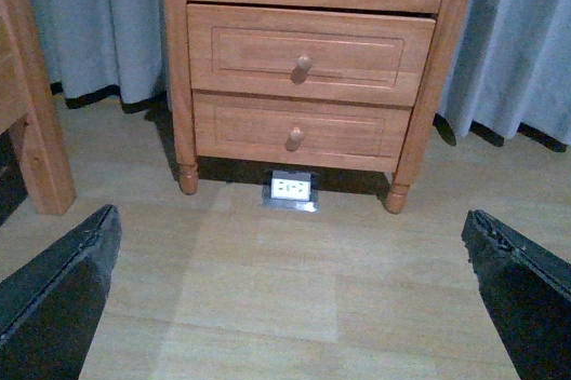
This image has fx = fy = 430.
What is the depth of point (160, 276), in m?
0.715
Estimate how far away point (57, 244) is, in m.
0.084
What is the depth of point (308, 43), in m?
0.663
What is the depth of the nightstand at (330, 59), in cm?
66.5
